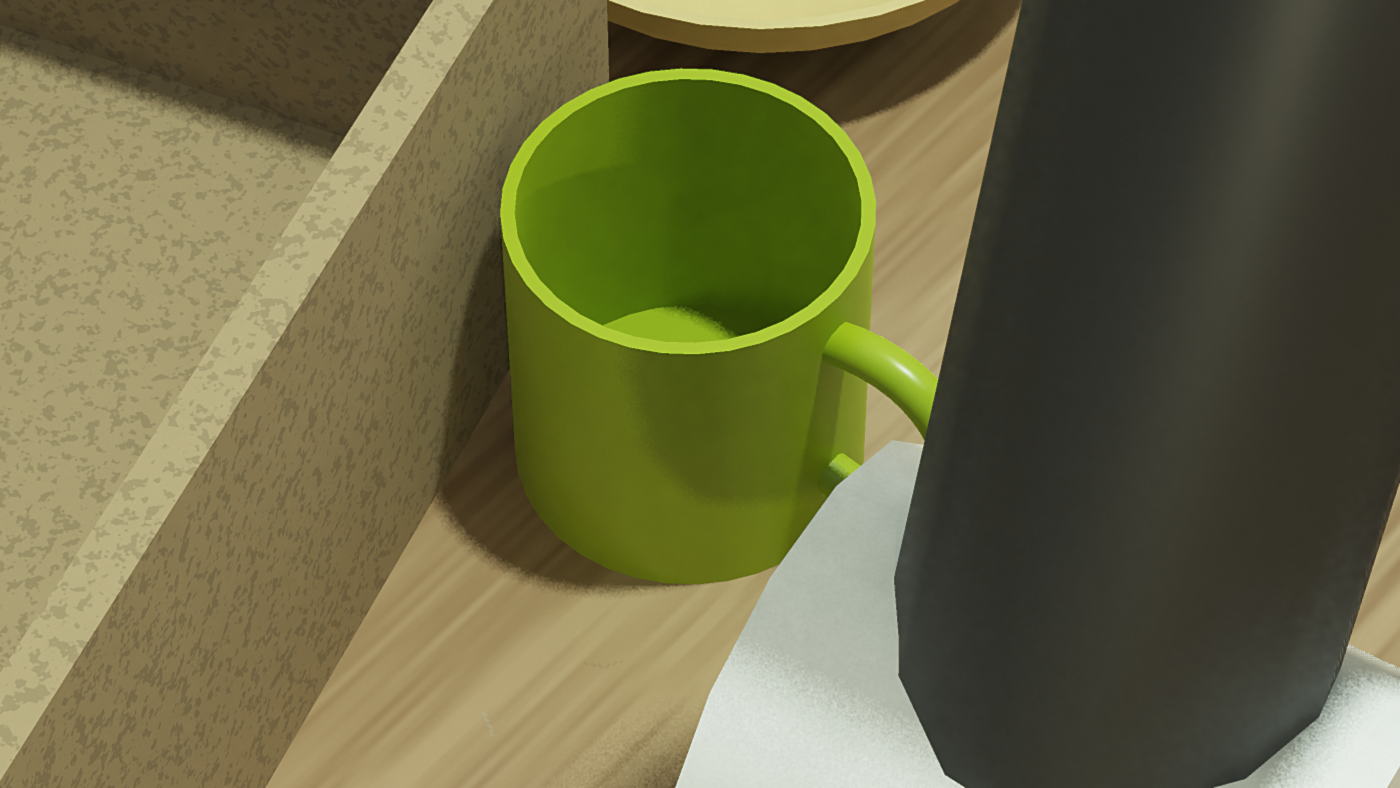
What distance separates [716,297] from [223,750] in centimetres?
17.5

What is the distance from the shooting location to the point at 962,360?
638 mm

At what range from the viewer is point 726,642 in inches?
35.28

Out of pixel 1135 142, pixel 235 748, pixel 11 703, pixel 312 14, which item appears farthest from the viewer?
pixel 312 14

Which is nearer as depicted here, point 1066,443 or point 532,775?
point 1066,443

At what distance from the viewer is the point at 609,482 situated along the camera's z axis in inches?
34.75

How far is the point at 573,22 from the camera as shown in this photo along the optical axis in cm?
90.6

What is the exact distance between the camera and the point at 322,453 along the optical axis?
0.840m

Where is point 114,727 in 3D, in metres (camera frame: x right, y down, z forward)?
(-0.111, 0.063, 0.778)

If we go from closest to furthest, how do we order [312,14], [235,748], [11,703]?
[11,703], [235,748], [312,14]

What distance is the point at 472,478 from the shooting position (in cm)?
92.4

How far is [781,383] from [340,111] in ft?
0.557

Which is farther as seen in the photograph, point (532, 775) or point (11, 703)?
point (532, 775)

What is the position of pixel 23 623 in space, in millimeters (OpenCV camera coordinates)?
(-148, 50, 896)

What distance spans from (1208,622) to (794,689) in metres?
0.079

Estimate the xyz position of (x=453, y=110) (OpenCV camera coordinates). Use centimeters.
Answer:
(-5.1, -5.9, 84.9)

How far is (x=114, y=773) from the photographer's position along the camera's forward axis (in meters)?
0.785

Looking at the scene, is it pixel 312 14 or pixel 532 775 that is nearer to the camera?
pixel 532 775

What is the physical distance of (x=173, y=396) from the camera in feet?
3.066

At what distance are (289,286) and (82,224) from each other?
0.581ft

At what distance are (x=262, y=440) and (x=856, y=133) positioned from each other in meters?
0.233

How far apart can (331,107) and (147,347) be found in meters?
0.077

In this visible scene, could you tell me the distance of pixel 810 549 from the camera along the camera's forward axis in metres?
0.686
